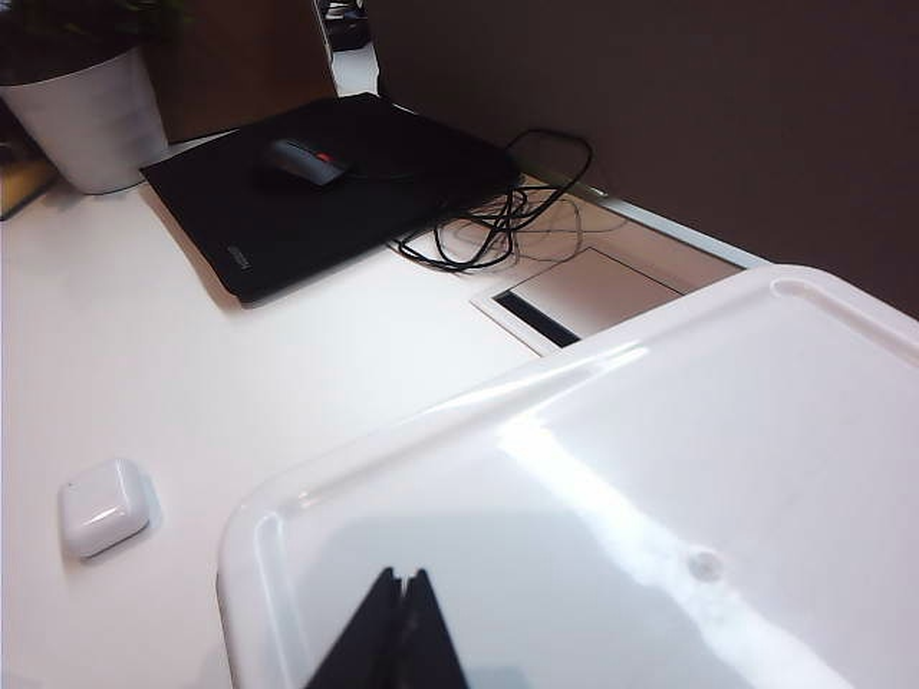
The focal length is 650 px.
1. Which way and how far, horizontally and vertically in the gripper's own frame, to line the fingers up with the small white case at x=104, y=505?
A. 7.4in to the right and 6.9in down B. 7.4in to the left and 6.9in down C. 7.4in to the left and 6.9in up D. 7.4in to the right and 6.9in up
B
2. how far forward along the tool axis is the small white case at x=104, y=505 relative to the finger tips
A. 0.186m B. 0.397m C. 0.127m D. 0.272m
A
